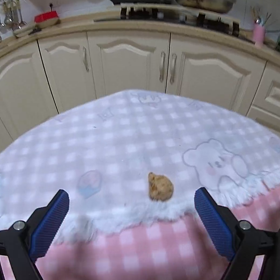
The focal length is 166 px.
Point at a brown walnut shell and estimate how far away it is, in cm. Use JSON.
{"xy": [160, 186], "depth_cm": 14.7}
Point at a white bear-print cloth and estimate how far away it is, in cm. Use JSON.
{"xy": [129, 137], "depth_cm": 20.7}
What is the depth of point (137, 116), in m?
0.233
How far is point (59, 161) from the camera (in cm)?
18.4
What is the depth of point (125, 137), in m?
0.206
